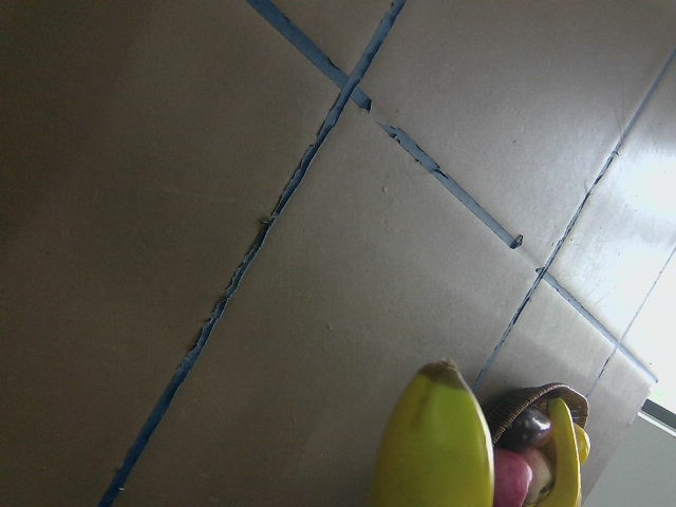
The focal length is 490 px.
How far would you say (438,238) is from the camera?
0.47m

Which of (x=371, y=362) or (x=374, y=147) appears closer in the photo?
(x=374, y=147)

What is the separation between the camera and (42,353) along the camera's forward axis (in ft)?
0.93

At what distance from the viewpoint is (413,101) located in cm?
38.4

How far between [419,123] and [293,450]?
310 mm

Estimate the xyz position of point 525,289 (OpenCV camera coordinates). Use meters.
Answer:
(0.230, 0.041, 0.604)

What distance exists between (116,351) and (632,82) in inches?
24.18

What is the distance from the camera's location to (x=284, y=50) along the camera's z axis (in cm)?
30.5

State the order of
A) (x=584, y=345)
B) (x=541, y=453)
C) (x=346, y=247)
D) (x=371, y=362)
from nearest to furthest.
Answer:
(x=346, y=247), (x=371, y=362), (x=541, y=453), (x=584, y=345)

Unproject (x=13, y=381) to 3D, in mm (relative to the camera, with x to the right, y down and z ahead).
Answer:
(-186, 72, 280)

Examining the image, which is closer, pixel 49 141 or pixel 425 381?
pixel 425 381

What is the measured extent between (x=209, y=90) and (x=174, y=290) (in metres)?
0.13

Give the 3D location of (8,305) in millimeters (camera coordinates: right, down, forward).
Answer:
(-178, 27, 264)

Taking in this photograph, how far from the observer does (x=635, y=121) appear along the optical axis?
615 millimetres

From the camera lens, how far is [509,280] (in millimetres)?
573

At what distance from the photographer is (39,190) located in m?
0.25

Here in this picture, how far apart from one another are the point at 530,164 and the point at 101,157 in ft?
1.35

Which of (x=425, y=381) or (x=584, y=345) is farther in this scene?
(x=584, y=345)

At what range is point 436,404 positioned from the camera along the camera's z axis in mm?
210

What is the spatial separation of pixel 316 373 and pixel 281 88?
242 mm

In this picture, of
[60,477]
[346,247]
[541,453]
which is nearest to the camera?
[60,477]

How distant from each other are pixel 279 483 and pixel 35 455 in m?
0.22

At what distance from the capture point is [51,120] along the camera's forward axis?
0.24m
